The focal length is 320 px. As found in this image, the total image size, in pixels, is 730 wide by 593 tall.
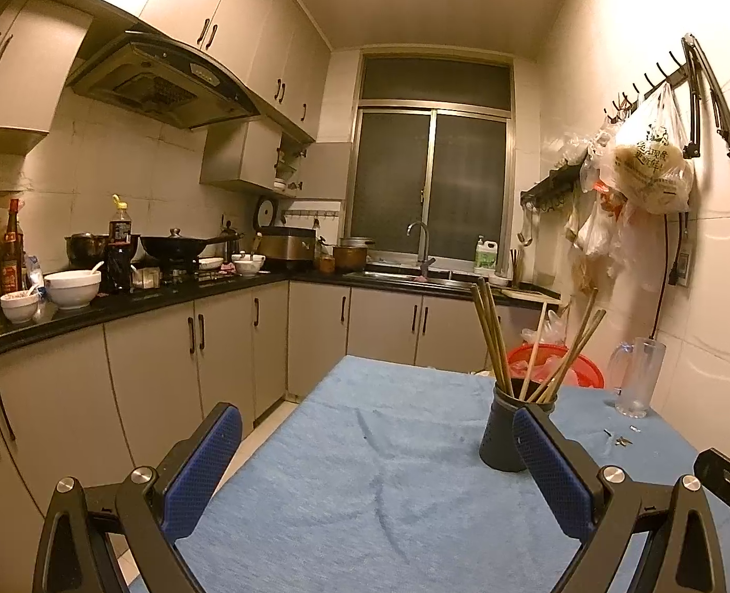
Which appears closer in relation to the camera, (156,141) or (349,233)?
(156,141)

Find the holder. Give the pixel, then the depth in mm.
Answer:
(503, 434), 322 mm

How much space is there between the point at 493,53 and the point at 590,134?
52.79 inches

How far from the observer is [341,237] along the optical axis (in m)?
2.203

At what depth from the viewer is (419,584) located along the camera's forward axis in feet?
0.561

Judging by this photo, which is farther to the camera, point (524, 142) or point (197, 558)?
point (524, 142)

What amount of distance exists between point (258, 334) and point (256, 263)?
0.333m

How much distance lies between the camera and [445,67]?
6.379 feet

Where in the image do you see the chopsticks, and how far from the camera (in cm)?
(534, 352), 38.2 cm

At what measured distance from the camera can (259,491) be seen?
26.2cm

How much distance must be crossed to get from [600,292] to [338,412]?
1.079 metres

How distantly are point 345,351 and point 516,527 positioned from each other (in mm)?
1502

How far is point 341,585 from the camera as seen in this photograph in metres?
0.167

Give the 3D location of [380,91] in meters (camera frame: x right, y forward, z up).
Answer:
(0.103, 2.080, 1.561)

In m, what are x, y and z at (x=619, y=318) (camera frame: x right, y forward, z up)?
(0.838, 0.812, -0.063)

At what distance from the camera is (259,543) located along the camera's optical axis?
0.651 feet

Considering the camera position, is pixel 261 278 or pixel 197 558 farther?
pixel 261 278

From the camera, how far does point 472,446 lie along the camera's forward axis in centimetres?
37.9

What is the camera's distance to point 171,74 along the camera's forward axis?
76.0cm
